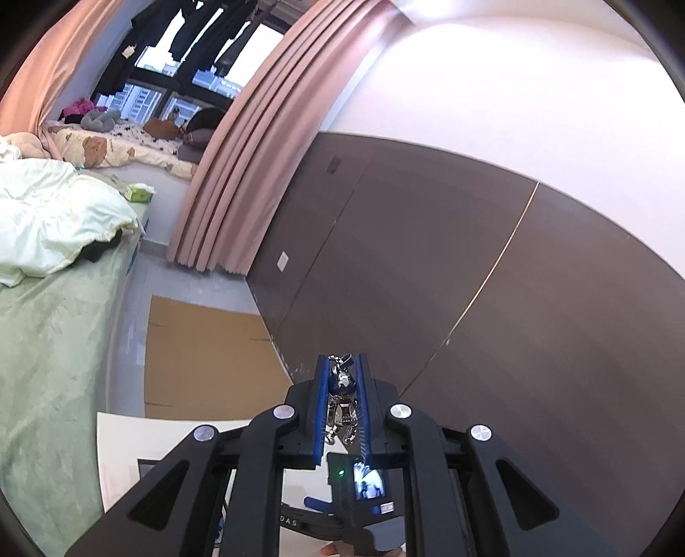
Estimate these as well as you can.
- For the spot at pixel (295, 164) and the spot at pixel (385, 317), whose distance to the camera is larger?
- It would be the spot at pixel (295, 164).
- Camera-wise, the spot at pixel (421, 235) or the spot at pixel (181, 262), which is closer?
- That's the spot at pixel (421, 235).
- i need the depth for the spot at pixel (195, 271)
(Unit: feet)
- The spot at pixel (195, 271) sits about 5.3 feet away.
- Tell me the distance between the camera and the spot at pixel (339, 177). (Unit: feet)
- 4.2 feet, roughly.
